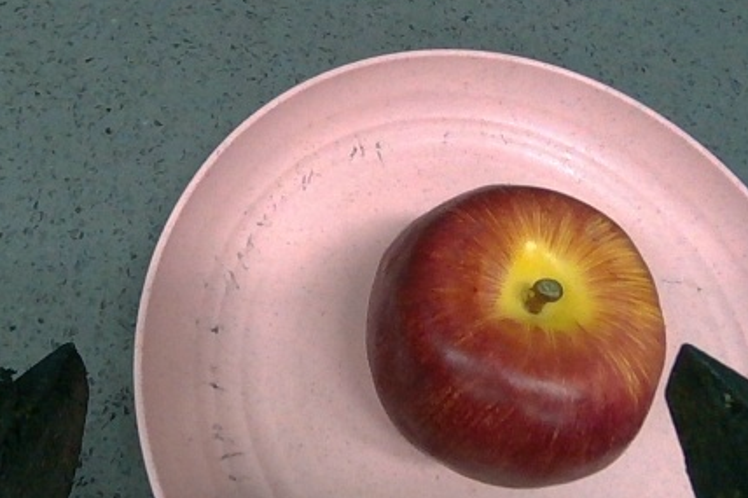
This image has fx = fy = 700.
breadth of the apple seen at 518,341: 7.3 centimeters
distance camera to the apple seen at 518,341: 16.2 centimeters
